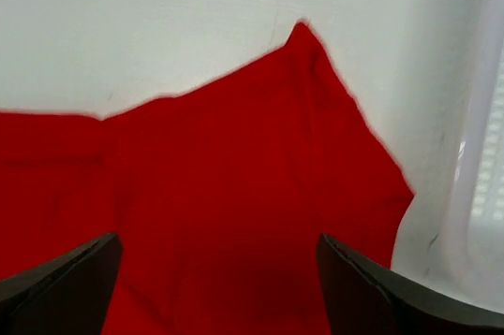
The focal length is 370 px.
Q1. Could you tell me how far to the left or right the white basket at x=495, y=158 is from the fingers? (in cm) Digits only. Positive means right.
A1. +20.7

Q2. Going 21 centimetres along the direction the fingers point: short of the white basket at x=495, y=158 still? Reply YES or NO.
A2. NO

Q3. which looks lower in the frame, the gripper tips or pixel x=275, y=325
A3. pixel x=275, y=325

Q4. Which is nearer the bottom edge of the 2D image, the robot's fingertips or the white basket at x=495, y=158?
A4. the robot's fingertips

